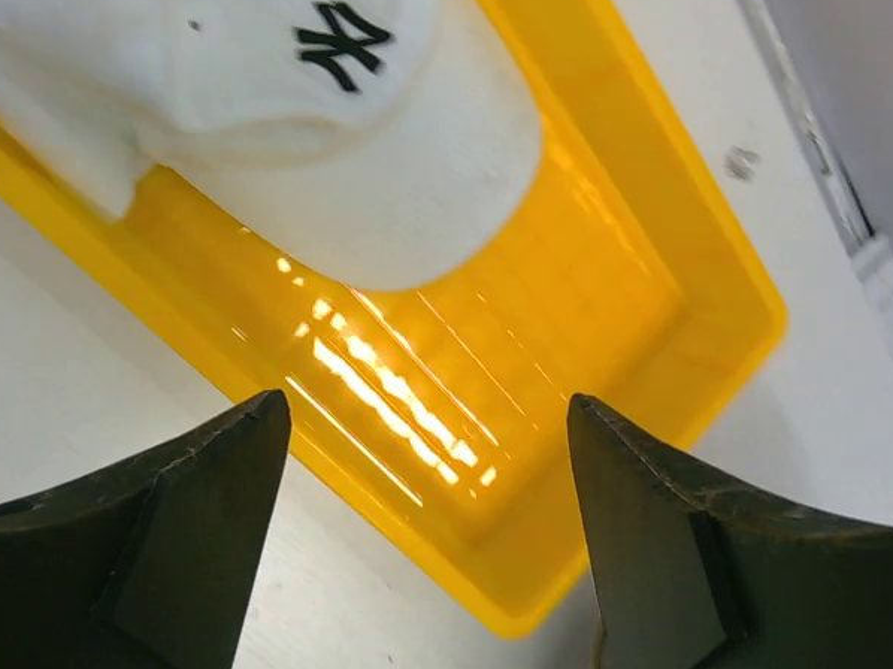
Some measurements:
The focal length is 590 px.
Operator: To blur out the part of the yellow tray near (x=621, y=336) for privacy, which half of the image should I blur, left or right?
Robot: Right.
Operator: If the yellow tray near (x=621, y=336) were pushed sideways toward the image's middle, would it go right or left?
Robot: Left.
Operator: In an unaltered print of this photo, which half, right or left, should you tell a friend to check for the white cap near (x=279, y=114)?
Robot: Left.
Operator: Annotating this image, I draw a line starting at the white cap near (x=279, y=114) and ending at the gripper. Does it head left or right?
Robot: Right.
